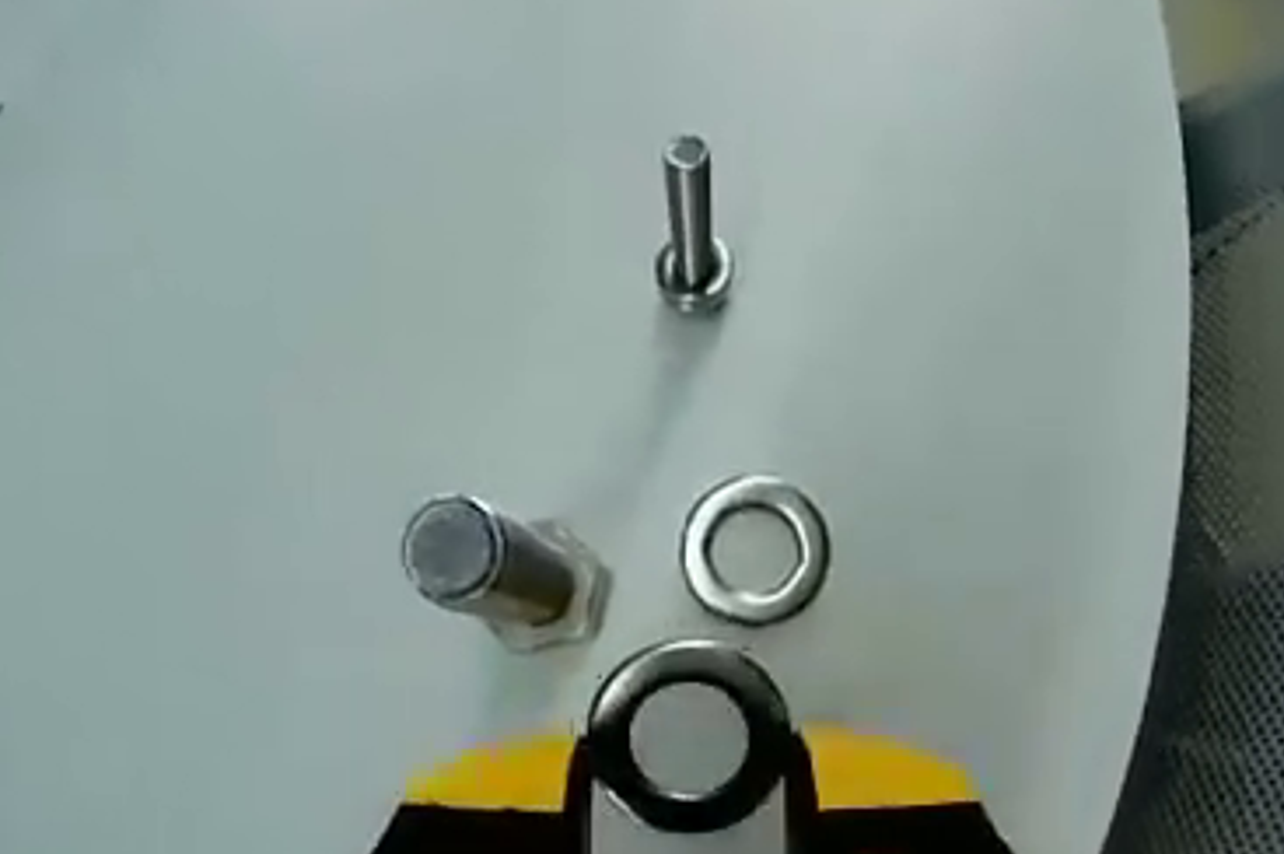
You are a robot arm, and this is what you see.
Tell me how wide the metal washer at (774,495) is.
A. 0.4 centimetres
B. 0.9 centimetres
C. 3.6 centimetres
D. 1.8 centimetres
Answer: C. 3.6 centimetres
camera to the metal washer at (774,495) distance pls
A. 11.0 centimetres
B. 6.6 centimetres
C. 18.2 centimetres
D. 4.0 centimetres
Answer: C. 18.2 centimetres
